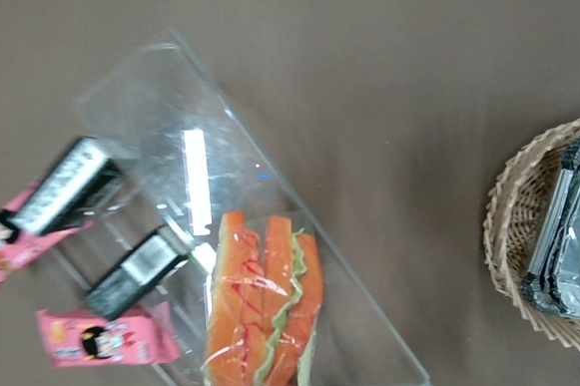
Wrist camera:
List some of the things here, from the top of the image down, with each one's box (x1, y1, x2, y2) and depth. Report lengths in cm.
- black snack package: [12, 137, 125, 236], 24.8 cm
- black snack package: [85, 226, 189, 320], 26.1 cm
- pink snack package: [37, 307, 180, 367], 35.1 cm

